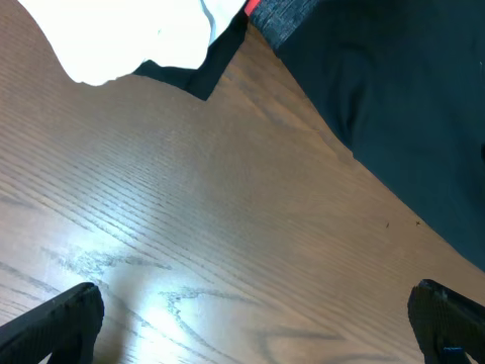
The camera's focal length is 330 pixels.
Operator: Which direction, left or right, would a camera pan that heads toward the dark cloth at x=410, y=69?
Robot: right
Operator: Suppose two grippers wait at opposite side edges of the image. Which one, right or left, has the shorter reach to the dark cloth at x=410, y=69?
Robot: right
